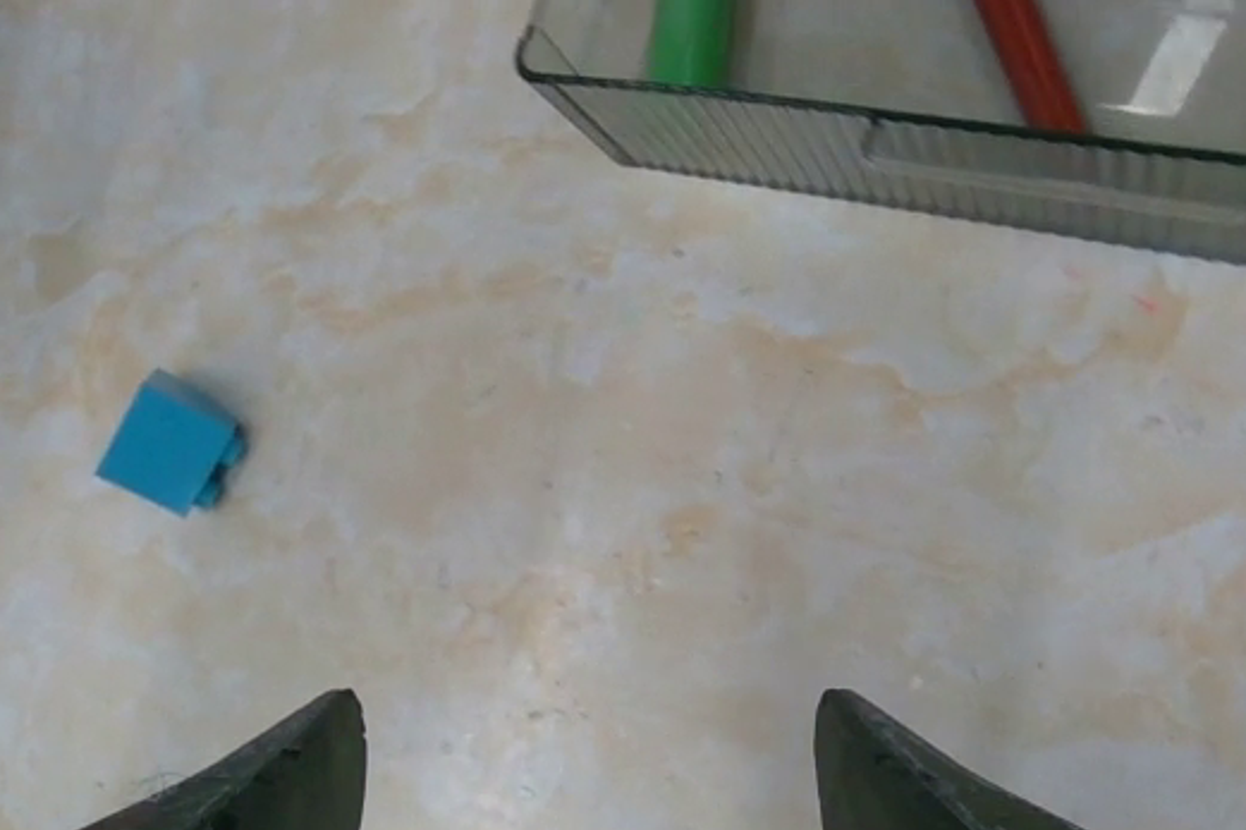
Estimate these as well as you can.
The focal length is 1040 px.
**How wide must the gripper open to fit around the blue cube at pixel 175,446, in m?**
My estimate is 0.032 meters.

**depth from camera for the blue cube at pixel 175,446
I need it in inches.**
The camera is 12.1 inches from the blue cube at pixel 175,446.

